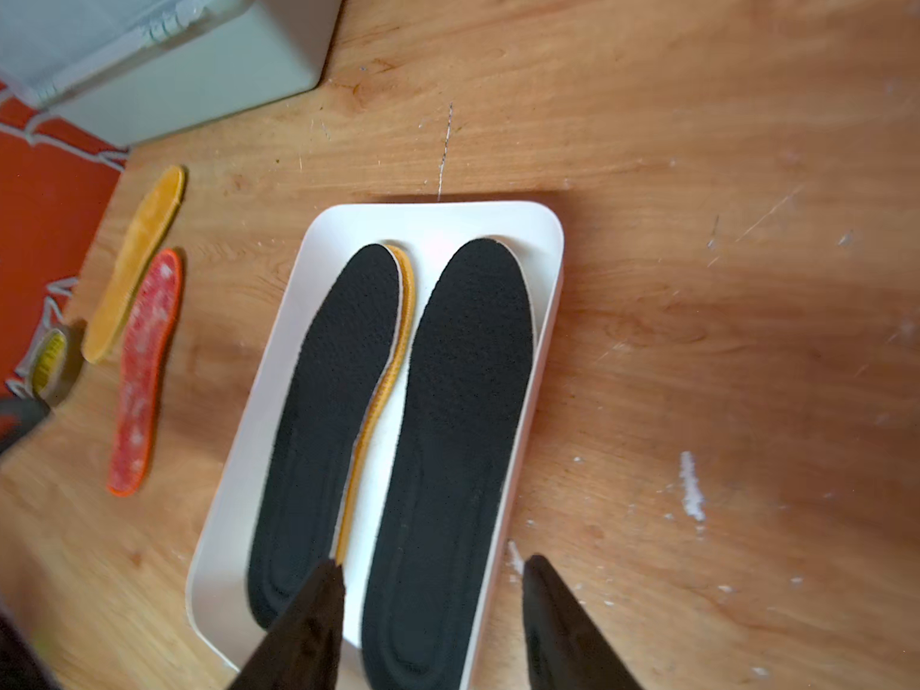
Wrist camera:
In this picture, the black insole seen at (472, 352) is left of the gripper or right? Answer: Right
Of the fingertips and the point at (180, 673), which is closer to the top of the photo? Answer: The fingertips
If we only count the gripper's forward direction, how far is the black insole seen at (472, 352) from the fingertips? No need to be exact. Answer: 14 cm
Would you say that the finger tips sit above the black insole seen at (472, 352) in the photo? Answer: No
